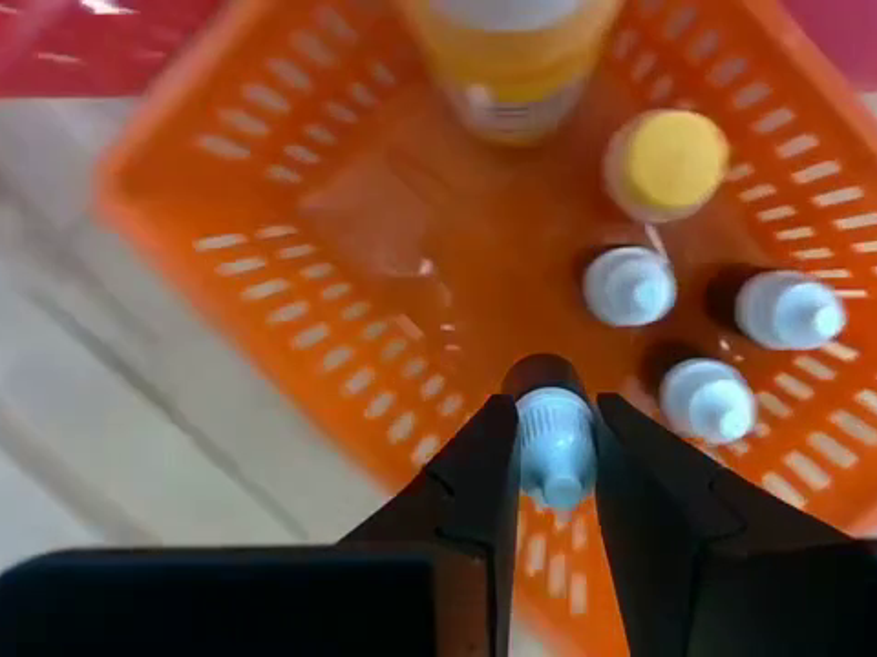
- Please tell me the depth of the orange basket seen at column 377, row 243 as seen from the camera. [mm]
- 164 mm
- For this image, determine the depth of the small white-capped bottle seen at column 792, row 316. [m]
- 0.122 m
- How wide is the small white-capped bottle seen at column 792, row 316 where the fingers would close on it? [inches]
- 0.9 in
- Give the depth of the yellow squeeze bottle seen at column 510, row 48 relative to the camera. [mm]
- 80 mm
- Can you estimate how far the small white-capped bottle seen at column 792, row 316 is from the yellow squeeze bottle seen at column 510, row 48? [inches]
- 3.2 in
